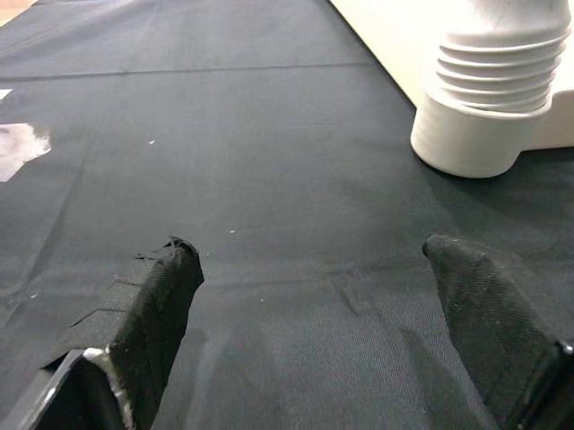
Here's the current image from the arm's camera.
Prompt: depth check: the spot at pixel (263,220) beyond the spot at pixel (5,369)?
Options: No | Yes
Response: Yes

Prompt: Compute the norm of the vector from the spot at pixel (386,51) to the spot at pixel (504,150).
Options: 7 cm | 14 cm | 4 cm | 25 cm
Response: 14 cm

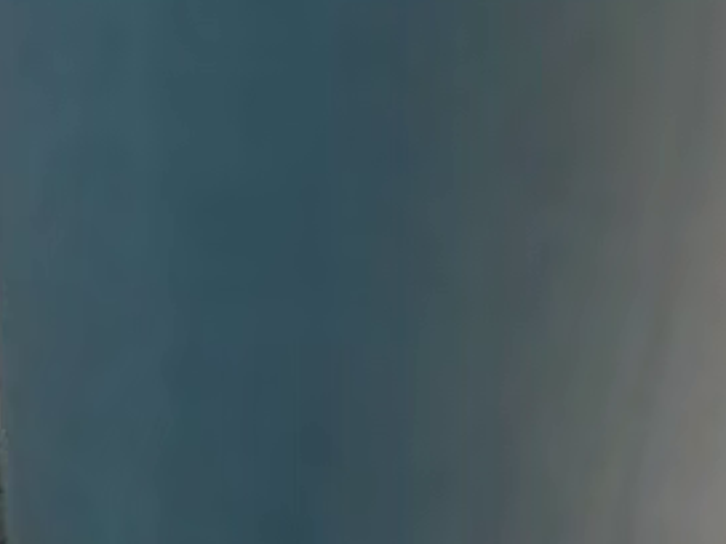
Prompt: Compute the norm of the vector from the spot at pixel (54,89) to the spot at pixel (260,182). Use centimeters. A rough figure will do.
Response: 1 cm

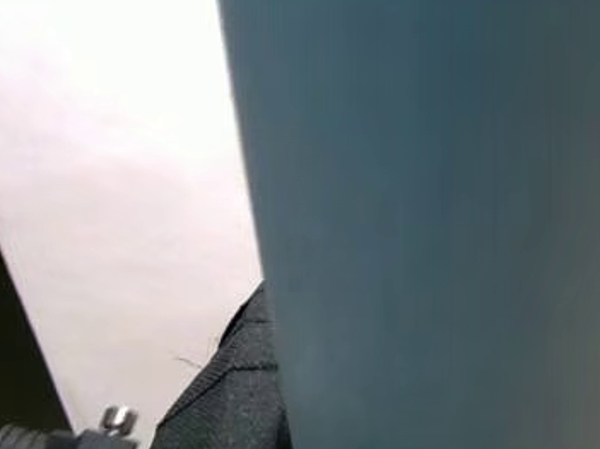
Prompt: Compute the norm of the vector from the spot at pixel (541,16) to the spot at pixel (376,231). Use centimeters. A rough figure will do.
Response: 2 cm

